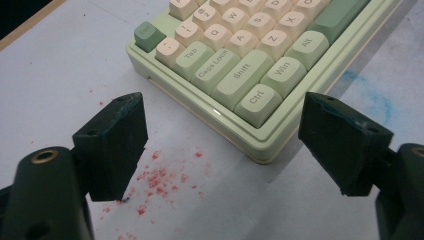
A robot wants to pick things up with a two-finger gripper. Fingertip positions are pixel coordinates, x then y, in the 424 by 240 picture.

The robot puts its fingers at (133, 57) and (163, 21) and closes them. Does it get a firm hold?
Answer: Yes

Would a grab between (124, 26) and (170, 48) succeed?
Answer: No

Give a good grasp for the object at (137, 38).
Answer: [[130, 60], [166, 18]]

